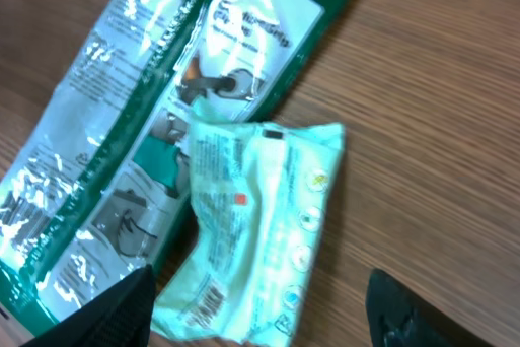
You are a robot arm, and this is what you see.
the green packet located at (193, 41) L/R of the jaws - Left.
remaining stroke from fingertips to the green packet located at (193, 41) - 5.3 inches.
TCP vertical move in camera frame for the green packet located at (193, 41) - Up.
